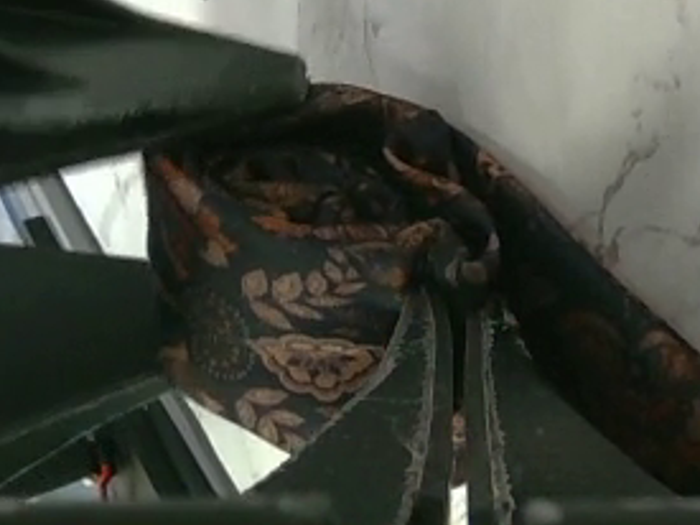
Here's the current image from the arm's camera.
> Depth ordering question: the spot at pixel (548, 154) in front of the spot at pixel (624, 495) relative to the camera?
No.
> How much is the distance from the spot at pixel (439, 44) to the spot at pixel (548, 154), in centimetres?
They're about 2.9 cm apart.
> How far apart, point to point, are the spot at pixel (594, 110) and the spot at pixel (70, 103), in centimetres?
7.3 cm
